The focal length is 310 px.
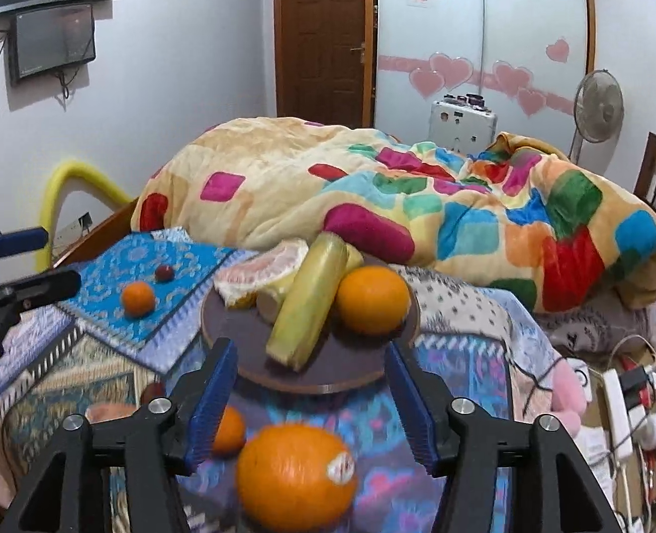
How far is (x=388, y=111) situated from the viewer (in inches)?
72.92

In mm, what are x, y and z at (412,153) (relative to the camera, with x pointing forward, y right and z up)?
(946, 281, 370)

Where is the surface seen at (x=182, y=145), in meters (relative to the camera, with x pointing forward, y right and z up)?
(1.657, -0.884, 0.749)

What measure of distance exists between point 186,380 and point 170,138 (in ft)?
6.100

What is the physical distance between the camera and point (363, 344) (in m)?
0.250

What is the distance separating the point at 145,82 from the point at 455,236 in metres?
1.625

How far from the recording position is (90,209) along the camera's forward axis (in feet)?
3.624

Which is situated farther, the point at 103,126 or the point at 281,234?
the point at 103,126

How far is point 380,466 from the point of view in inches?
6.73

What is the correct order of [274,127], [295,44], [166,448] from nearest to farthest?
[166,448] → [274,127] → [295,44]

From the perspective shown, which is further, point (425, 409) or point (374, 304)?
point (374, 304)

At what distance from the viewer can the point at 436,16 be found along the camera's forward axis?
137.2cm

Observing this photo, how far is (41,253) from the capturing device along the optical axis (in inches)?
33.02

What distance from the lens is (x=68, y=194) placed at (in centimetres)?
94.5

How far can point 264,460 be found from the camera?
12.9cm

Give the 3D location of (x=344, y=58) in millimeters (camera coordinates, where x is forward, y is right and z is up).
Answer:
(2182, 161, 1736)

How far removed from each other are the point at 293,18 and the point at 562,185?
2610 millimetres

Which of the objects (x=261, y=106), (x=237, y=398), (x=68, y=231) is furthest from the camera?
(x=261, y=106)

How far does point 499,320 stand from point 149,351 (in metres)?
0.344

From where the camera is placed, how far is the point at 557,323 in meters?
0.466

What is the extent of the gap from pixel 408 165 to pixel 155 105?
1.373 meters

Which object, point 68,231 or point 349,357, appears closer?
point 349,357

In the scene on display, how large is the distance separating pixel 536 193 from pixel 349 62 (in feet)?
7.299
